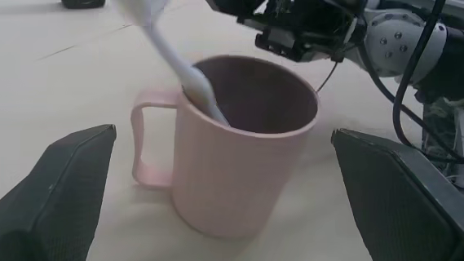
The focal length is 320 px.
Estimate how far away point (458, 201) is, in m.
0.061
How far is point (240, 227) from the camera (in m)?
0.206
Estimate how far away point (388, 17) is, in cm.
27.0
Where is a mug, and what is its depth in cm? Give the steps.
Pixel: (231, 172)
Edges: (137, 97), (290, 173)
Size in pixels = sqrt((290 - 137)^2 + (173 - 97)^2) = 171 px
True size: about 10.1 cm
Depth = focal length * true size / size in pixels = 320 * 10.1 / 171 = 18.9 cm
